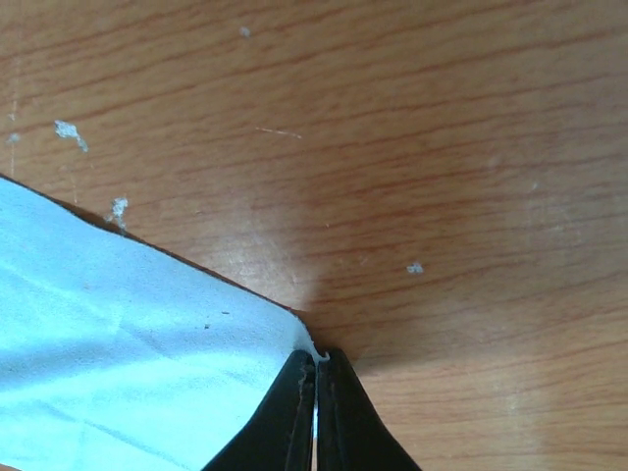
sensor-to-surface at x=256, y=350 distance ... 0.096 meters
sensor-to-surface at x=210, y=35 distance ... 0.063 meters
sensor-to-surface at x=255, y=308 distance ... 0.090 meters
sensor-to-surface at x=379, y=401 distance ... 0.099 meters
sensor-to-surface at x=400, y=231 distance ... 0.075 meters
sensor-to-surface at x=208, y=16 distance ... 0.062 meters
